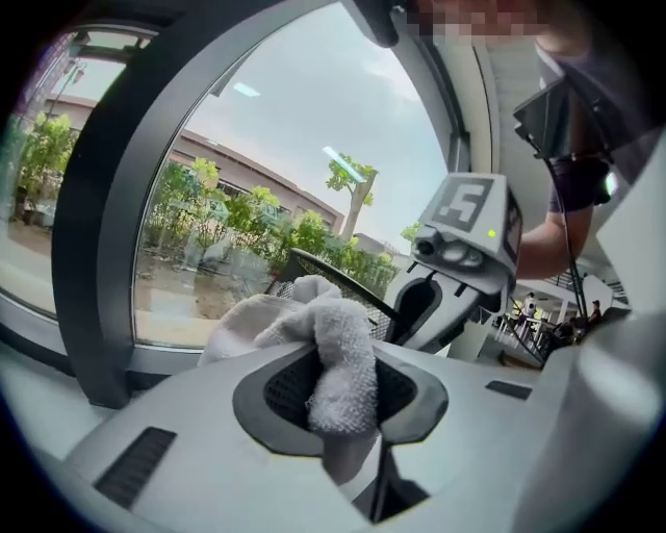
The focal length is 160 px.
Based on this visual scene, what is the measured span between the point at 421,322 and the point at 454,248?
72 millimetres

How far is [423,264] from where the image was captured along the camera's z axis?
6.05 inches

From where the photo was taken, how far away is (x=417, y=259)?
15.8 centimetres

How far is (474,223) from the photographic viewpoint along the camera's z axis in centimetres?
9.6

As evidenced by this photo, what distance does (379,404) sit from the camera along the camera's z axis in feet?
0.23

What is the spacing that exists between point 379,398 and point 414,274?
0.12 metres

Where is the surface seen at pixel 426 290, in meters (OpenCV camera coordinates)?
(0.098, 0.027, 0.152)

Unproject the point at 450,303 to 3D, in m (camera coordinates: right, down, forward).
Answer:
(0.096, 0.031, 0.111)

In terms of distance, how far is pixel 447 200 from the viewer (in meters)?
0.12

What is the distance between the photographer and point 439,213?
12.7 cm

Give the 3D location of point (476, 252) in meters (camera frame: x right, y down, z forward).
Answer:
(0.116, -0.011, 0.102)

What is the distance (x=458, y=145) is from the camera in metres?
1.03

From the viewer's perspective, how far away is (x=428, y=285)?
5.78 inches

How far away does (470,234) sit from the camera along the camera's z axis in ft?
0.32
